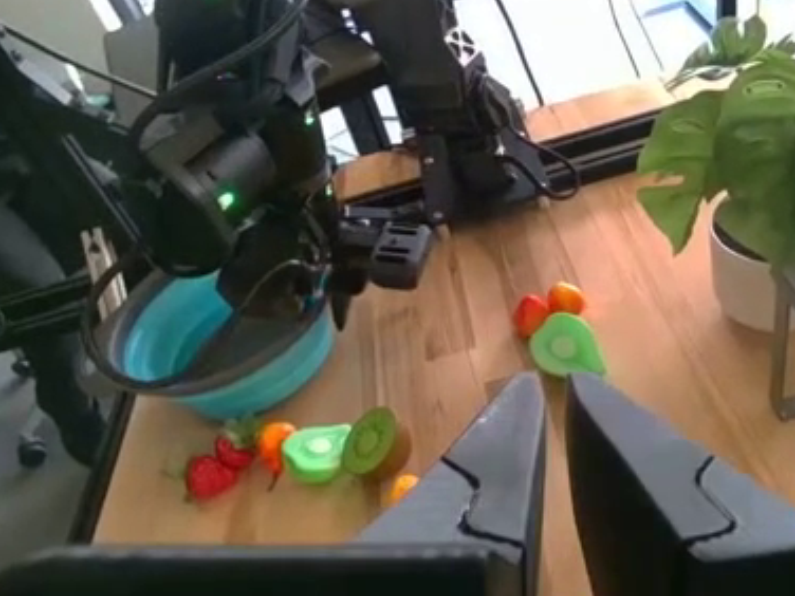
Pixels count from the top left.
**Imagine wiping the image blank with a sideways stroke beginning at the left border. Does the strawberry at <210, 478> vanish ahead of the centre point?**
yes

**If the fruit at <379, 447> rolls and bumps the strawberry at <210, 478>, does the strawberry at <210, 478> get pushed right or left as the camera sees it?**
left

